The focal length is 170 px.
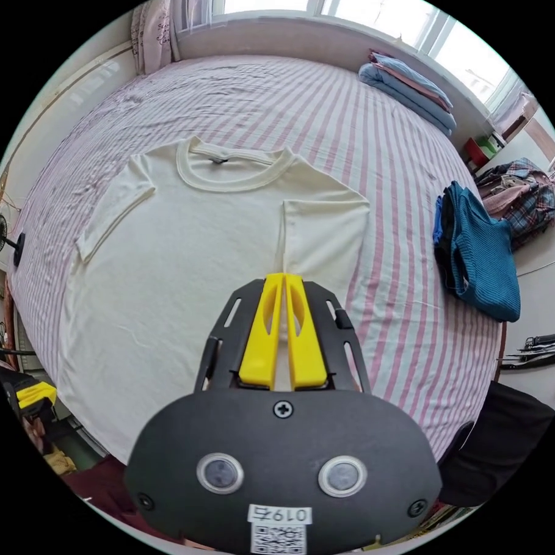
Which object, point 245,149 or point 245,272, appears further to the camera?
point 245,149

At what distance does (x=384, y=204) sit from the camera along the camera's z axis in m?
0.310

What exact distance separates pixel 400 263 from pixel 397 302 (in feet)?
0.250

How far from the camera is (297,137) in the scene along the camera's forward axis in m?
0.341

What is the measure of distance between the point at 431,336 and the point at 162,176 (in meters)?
0.655

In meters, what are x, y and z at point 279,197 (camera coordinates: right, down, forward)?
(0.002, -0.144, 0.289)

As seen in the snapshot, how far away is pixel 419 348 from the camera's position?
0.775ft

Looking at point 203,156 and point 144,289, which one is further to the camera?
point 203,156

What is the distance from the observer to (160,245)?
0.255 metres

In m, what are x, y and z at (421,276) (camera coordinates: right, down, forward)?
(0.292, -0.001, 0.273)

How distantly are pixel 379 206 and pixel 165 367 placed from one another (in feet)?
1.639

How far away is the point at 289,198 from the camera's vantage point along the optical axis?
290mm

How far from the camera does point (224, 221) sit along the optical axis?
0.272 metres

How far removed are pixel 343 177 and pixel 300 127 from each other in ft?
0.660

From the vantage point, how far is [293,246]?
268 mm

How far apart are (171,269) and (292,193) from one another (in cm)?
24.7

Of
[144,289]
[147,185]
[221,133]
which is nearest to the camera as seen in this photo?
[144,289]

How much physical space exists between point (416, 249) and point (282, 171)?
321 millimetres

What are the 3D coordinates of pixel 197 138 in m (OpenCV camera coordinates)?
(-0.195, -0.331, 0.304)

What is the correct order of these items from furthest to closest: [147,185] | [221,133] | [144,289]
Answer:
1. [221,133]
2. [147,185]
3. [144,289]

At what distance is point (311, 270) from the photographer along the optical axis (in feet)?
0.844

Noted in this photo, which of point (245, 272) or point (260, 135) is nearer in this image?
point (245, 272)

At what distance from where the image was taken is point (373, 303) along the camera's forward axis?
10.15 inches
